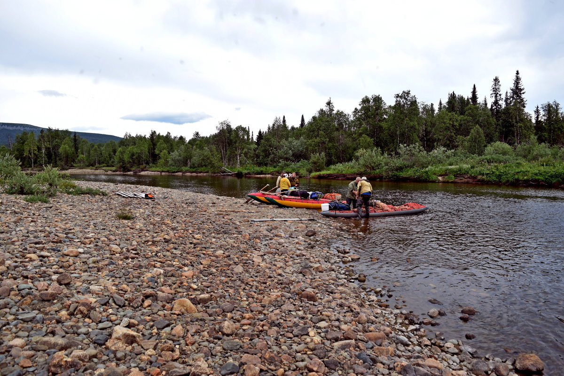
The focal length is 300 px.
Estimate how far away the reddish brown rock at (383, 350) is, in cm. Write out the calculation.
Endpoints: (373, 351), (394, 351)
Physical size ≈ 34.2 cm
Size in the image = 394 - 373 = 21 px
Depth = focal length * physical size / size in the image = 300 * 34.2 / 21 = 488.6 cm
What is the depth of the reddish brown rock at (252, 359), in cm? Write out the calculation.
Endpoints: (240, 359), (261, 360)
Physical size ≈ 29.5 cm
Size in the image = sqrt((261 - 240)^2 + (360 - 359)^2) = 21 px
Depth = focal length * physical size / size in the image = 300 * 29.5 / 21 = 421.4 cm
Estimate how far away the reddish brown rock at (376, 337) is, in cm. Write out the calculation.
Endpoints: (364, 334), (385, 338)
Physical size ≈ 37.8 cm
Size in the image = sqrt((385 - 364)^2 + (338 - 334)^2) = 21 px
Depth = focal length * physical size / size in the image = 300 * 37.8 / 21 = 540.0 cm
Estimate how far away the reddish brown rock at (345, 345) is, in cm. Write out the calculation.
Endpoints: (333, 346), (355, 343)
Physical size ≈ 38.2 cm
Size in the image = sqrt((355 - 333)^2 + (346 - 343)^2) = 22 px
Depth = focal length * physical size / size in the image = 300 * 38.2 / 22 = 520.9 cm
